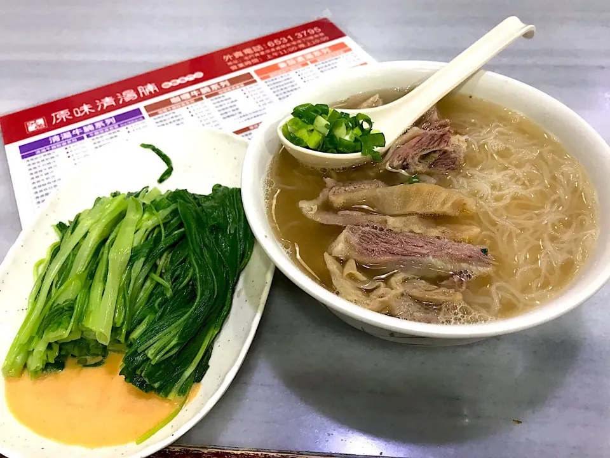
- I want to know how far the white ceramic soup spoon is from the camera. Give it in mm.
- about 260 millimetres
- I want to know how far the surface at <506, 252> is from the camera. Give it in mm.
- about 230 millimetres
- I want to know how far the spoon handle is from the camera. Give it in mm.
- about 262 millimetres
